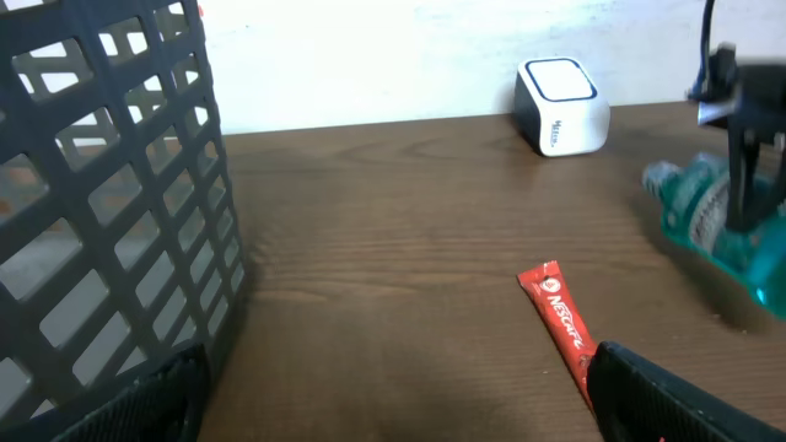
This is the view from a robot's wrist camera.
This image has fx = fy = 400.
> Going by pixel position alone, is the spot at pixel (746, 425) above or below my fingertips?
below
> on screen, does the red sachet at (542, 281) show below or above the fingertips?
above
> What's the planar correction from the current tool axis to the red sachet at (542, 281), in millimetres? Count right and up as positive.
[116, -108]
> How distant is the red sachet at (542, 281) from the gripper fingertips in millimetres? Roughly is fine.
247
